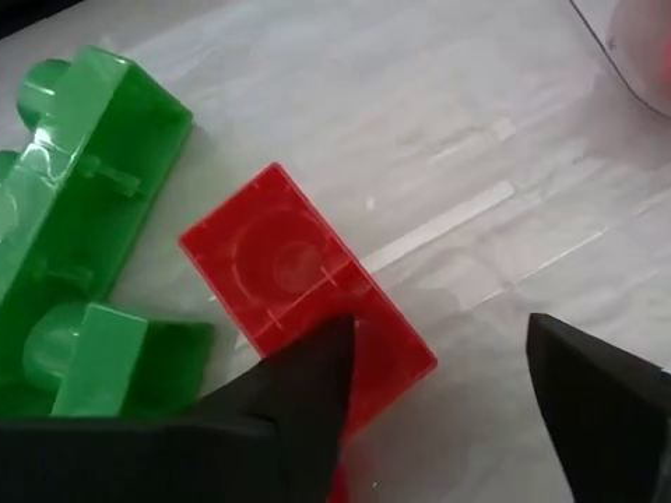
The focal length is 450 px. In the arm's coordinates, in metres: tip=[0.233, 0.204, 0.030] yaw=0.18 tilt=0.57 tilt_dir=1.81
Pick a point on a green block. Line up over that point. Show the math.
Green block: pixel (55, 266)
Going straight down, the gripper lands at: (423, 340)
Error right in the picture ≈ -0.104 m
Error up in the picture ≈ 0.020 m
Picture right, in the arm's axes = (cos(yaw), sin(yaw)) = (cos(0.18), sin(0.18)) = (0.984, 0.179)
Picture up, in the arm's axes = (-sin(yaw), cos(yaw)) = (-0.179, 0.984)
Move = error right * picture right + error up * picture up = -0.104 * (0.984, 0.179) + 0.020 * (-0.179, 0.984) = (-0.106, 0.001) m
Target = tip + move = (0.233, 0.204) + (-0.106, 0.001) = (0.127, 0.205) m
Distance to move = sqrt((-0.106)^2 + 0.001^2) = 0.106 m
Lined up to begin with (within 0.02 m)? 0.106 >= 0.02, so no
